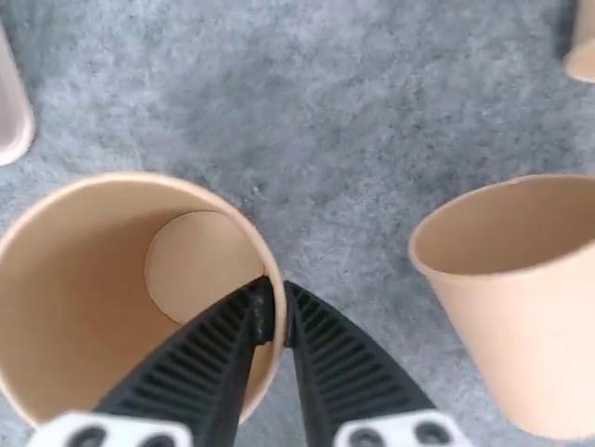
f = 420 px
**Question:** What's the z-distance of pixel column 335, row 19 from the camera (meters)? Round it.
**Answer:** Depth: 0.17 m.

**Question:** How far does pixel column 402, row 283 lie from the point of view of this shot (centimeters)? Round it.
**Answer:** Pixel column 402, row 283 sits about 20 cm away.

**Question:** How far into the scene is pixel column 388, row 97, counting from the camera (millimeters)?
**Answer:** 181 mm from the camera.

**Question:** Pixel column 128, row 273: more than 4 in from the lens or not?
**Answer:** yes

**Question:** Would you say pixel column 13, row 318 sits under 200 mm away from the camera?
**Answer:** yes

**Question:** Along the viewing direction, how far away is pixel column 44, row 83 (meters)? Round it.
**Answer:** It's about 0.18 m away.

